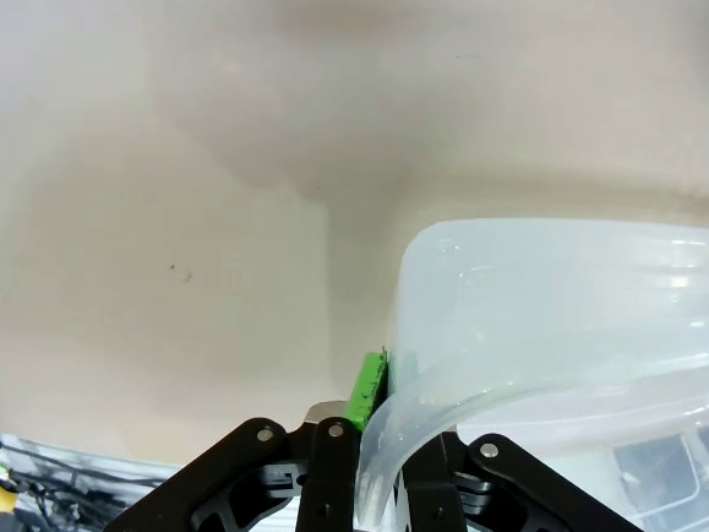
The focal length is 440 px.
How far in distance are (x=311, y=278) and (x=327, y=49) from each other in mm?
94

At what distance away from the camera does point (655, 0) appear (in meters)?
0.13

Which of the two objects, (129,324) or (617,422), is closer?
(129,324)

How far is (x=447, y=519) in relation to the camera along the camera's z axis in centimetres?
7.9

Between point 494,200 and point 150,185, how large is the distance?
0.14 meters

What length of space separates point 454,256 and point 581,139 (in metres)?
0.07

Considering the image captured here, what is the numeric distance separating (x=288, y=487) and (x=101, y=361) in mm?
156

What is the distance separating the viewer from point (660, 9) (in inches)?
5.12

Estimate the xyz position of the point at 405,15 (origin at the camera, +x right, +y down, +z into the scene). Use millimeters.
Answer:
(17, -86, 135)

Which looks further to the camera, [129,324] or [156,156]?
[129,324]

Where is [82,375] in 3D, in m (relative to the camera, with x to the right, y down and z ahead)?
(-0.153, 0.061, 0.213)

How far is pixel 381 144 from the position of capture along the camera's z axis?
0.524ft

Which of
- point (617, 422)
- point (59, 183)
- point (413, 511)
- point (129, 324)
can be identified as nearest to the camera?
point (413, 511)

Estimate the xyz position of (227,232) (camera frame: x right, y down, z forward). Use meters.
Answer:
(-0.051, -0.014, 0.174)

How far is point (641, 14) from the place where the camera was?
132 mm

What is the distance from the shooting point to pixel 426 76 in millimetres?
147

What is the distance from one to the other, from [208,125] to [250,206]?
0.117ft

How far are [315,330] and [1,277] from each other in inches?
6.54

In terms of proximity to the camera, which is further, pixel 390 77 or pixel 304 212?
pixel 304 212

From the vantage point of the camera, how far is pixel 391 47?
0.462 ft

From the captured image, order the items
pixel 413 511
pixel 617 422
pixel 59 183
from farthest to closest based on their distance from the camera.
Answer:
pixel 617 422, pixel 59 183, pixel 413 511

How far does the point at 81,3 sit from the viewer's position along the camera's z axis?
0.392 feet

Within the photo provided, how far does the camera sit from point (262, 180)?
164 millimetres
